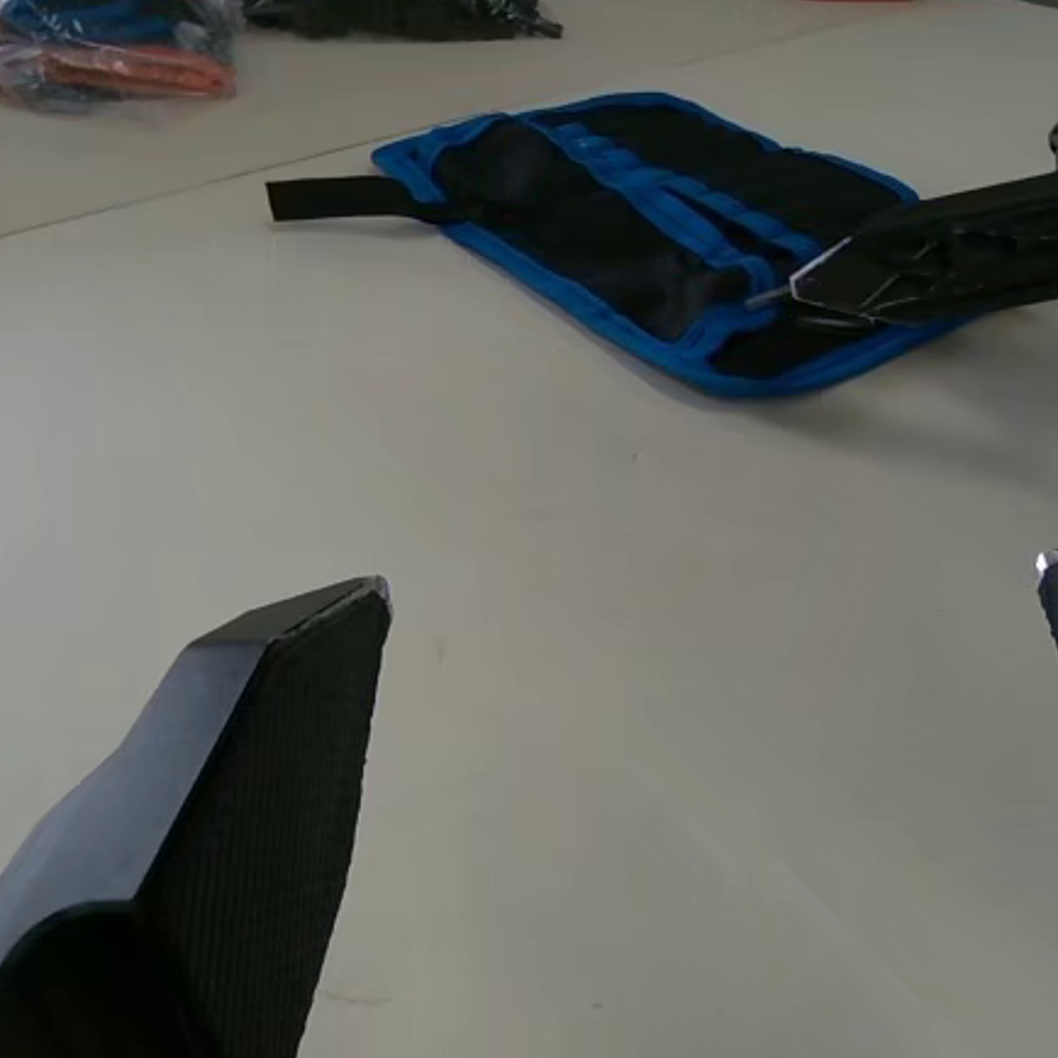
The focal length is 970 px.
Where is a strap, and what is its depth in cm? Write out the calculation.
Location: (344, 196)
Opposite edges: (269, 197), (415, 200)
Apparent size = sqrt((415 - 269)**2 + (200 - 197)**2) = 146 px
True size ~ 4.9 cm
Depth = focal length * true size / apparent size = 970 * 4.9 / 146 = 32.6 cm
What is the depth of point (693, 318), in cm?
28.3
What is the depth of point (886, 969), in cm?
14.8
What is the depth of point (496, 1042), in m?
0.134
